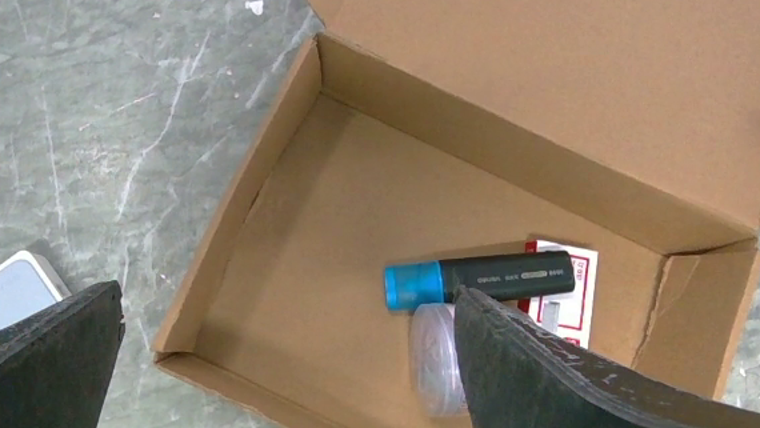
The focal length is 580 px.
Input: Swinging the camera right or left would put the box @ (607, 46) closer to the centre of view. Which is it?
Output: Right.
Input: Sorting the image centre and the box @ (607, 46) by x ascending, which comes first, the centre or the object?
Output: The centre.
